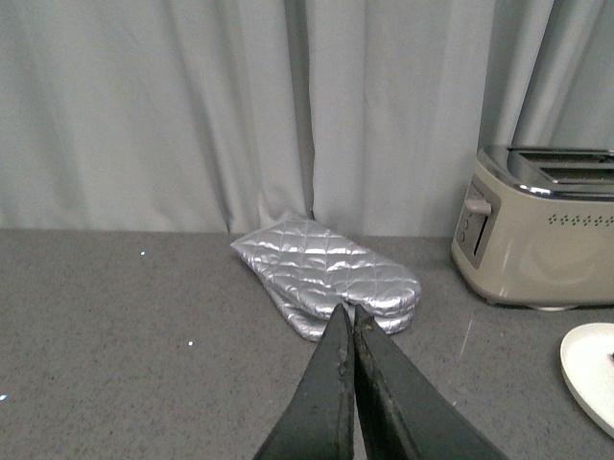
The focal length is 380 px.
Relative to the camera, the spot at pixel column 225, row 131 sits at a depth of 610 mm.
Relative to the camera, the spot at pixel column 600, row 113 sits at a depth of 605 mm.
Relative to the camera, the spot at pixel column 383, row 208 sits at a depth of 678 mm.
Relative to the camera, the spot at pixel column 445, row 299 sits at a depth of 555 mm.
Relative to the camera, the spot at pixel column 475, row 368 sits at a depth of 449 mm.
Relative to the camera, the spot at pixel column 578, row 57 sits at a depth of 561 mm.
